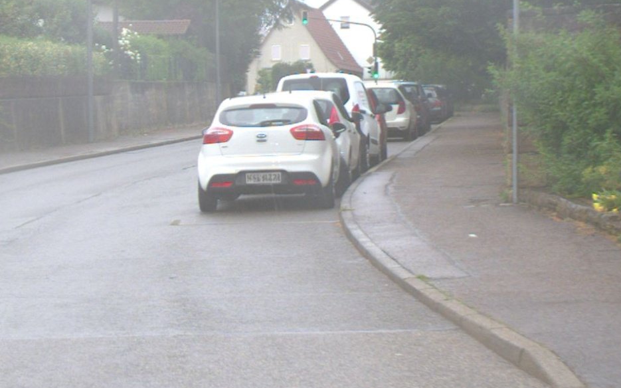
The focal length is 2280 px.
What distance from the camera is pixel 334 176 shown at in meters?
28.6

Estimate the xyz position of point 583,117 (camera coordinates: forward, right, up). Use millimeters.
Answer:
(24155, 2877, 798)

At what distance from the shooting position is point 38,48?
2265 inches

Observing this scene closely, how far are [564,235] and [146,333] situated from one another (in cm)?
684

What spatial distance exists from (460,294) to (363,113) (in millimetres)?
17812

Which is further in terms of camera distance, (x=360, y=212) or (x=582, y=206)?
(x=360, y=212)

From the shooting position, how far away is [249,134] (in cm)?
2863

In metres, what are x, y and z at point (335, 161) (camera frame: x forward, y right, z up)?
(28.57, 0.32, 0.40)

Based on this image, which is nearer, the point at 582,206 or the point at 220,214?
the point at 582,206

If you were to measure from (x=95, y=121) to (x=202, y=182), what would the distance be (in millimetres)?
35857

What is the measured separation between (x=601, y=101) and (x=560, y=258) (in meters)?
5.30

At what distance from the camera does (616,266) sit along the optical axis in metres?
17.8

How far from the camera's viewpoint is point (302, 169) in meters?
28.5

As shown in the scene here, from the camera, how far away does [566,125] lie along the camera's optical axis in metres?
24.5

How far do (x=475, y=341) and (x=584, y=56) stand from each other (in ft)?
33.3

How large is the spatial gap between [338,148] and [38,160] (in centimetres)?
1858

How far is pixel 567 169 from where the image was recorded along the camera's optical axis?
2439 centimetres

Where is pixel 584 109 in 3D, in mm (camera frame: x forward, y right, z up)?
(23906, 2854, 872)

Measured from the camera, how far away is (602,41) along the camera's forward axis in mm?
23741

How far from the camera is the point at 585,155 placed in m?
24.2
